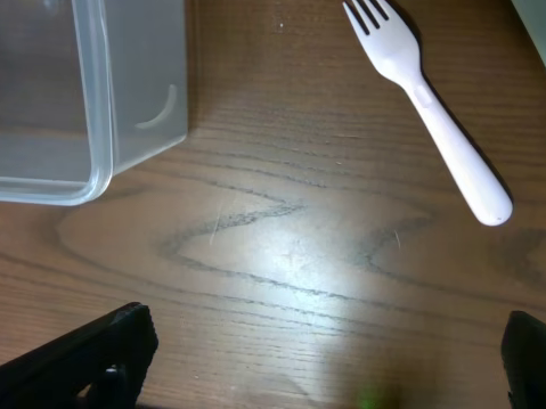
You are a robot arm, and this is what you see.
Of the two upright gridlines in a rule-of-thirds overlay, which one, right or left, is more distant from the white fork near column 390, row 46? left
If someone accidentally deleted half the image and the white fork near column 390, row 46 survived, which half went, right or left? left
